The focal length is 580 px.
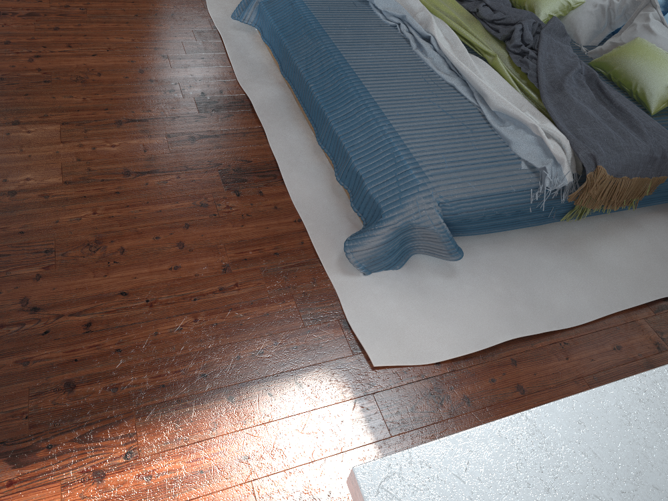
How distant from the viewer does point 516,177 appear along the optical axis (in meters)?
2.23

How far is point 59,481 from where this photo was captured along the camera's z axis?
1.54 meters

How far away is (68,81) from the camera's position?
2.60 m

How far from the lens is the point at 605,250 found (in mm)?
2459

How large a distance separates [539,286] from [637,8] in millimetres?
1925

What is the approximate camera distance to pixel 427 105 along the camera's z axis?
2450 mm

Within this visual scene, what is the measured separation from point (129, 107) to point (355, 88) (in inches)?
40.4

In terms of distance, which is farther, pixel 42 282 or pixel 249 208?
pixel 249 208

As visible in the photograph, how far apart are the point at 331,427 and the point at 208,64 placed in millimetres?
1964

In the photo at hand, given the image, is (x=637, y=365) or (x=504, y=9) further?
(x=504, y=9)

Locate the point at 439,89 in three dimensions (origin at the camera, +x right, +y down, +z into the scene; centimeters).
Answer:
(48, -73, 257)

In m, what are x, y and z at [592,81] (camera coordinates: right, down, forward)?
(1.20, -0.78, 2.62)

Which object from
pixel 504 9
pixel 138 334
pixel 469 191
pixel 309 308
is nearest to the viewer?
pixel 138 334

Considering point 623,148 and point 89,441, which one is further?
point 623,148

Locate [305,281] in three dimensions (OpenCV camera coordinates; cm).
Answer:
(-10, 10, 208)

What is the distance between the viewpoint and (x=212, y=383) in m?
1.78

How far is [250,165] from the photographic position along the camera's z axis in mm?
2437

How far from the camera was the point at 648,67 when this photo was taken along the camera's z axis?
2.74 meters

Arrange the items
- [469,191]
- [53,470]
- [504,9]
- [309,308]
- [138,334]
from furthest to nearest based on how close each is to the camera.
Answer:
1. [504,9]
2. [469,191]
3. [309,308]
4. [138,334]
5. [53,470]

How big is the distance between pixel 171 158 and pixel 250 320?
2.78 ft

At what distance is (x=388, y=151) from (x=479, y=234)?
0.48m

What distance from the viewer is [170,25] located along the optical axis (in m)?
3.12

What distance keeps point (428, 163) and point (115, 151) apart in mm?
1266
